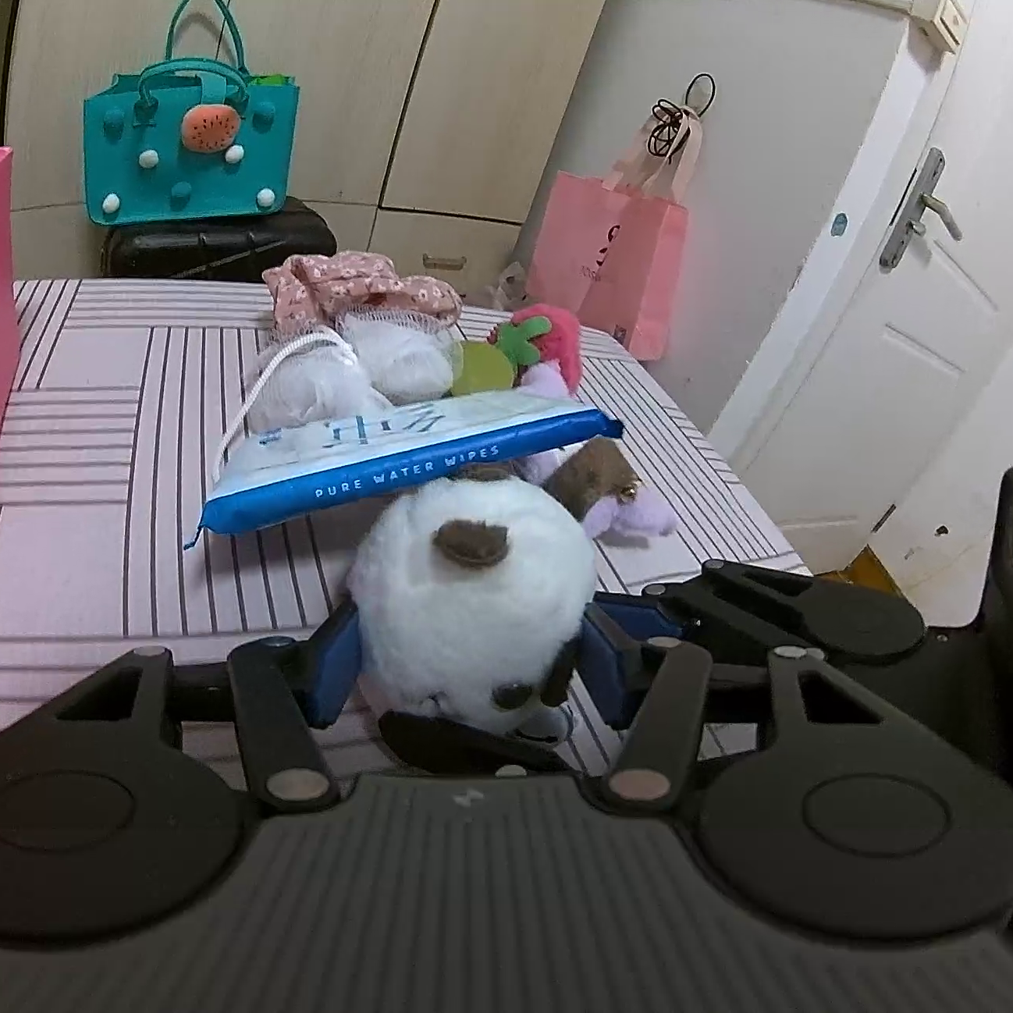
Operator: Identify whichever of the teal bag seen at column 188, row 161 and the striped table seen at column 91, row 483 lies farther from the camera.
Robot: the teal bag
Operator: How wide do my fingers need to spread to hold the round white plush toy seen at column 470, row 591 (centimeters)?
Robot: 5.9 cm
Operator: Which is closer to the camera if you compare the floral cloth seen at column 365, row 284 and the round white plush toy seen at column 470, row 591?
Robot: the round white plush toy
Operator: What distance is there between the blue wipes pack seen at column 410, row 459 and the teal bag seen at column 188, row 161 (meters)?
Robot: 0.738 m
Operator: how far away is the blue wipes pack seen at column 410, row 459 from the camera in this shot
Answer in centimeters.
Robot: 15.5 cm
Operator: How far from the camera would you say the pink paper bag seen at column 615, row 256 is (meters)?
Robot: 0.878 m
